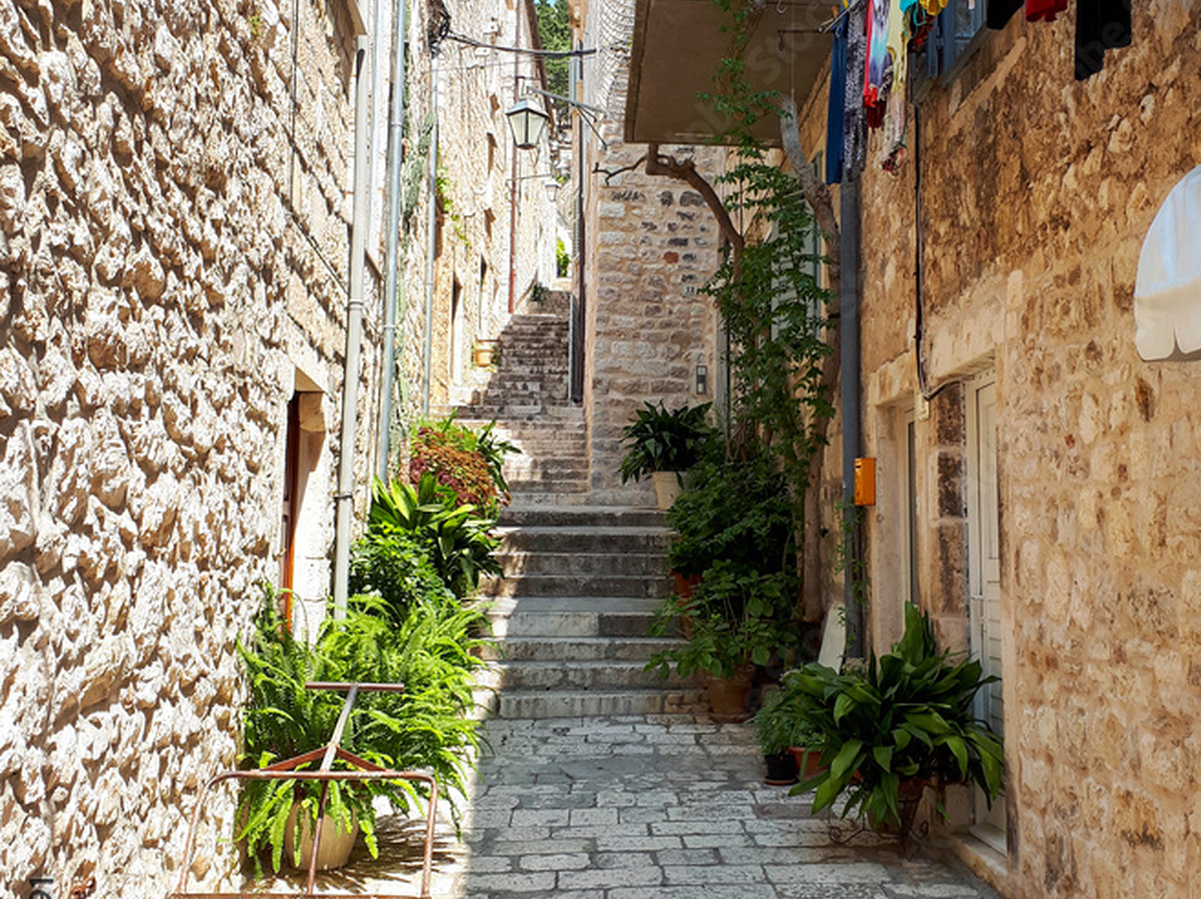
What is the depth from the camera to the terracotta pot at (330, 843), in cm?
464.1
